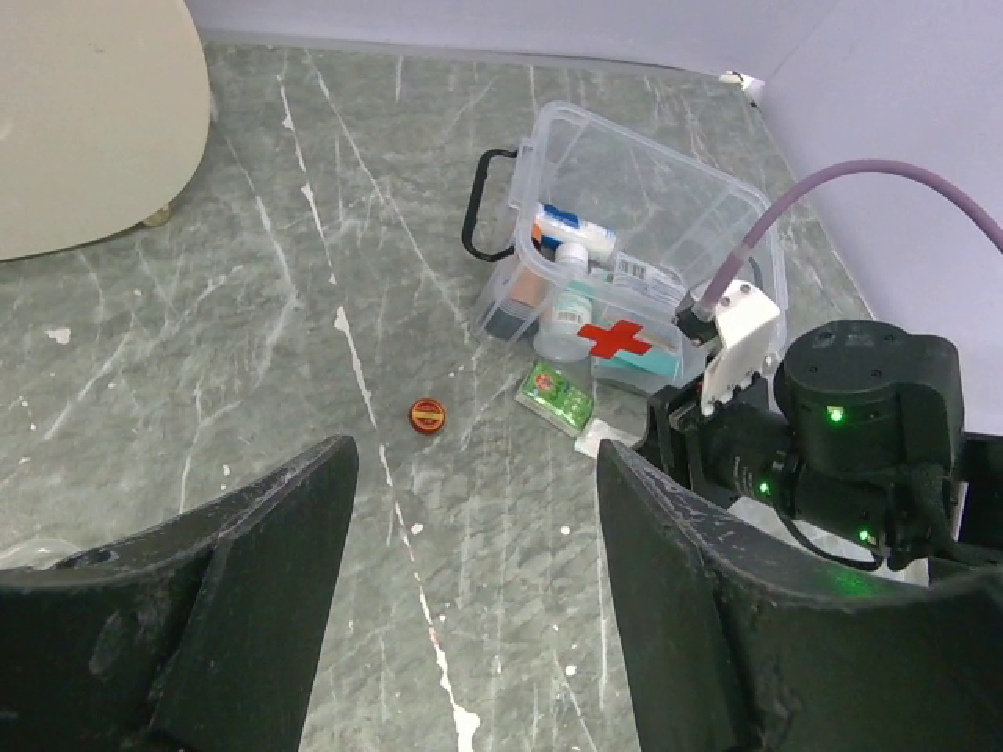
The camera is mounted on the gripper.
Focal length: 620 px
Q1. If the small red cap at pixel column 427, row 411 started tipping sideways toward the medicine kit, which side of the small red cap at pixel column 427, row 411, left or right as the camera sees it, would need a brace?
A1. right

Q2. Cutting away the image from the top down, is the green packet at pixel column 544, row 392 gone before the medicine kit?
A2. no

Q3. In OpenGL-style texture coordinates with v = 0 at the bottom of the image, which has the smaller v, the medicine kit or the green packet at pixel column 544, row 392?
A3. the green packet

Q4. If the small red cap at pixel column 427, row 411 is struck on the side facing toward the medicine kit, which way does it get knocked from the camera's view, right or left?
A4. left

